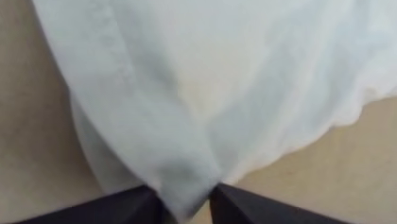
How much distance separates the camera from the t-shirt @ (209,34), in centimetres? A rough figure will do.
12
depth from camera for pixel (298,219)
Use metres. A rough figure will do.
0.07
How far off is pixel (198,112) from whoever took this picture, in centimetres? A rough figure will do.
13
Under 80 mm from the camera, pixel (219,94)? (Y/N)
N
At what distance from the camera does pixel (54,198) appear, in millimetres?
119
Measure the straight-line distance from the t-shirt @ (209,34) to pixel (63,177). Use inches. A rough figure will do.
3
